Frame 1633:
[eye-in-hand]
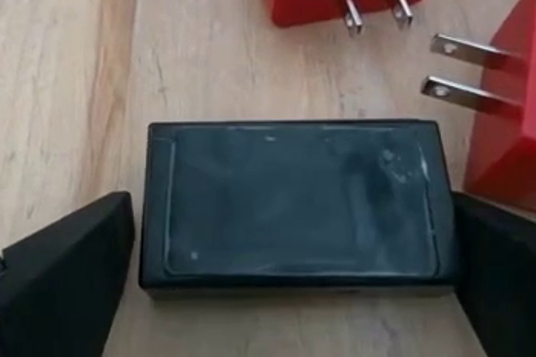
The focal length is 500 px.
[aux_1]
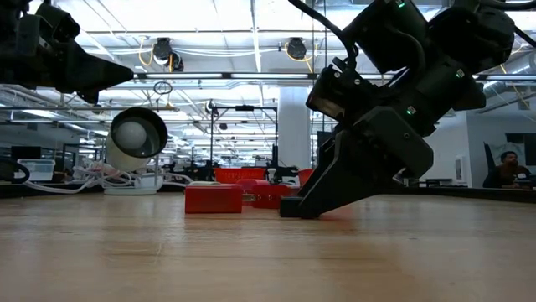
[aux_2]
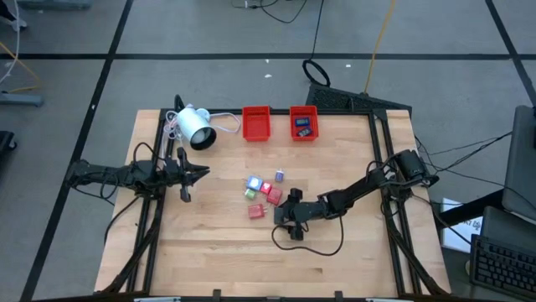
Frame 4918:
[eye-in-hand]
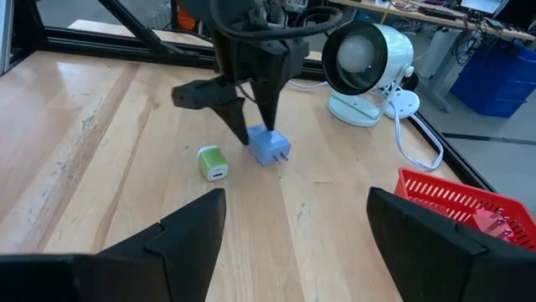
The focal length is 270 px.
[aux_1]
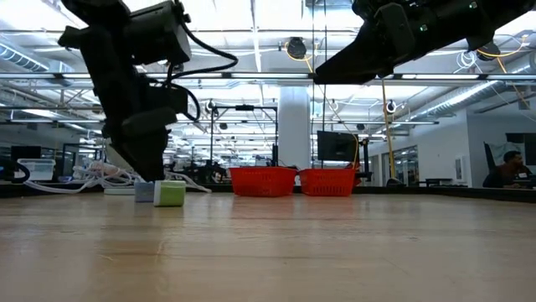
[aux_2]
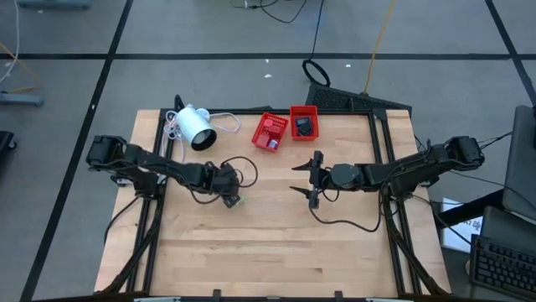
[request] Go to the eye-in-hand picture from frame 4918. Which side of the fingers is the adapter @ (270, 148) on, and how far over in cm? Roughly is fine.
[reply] 1 centimeter to the left
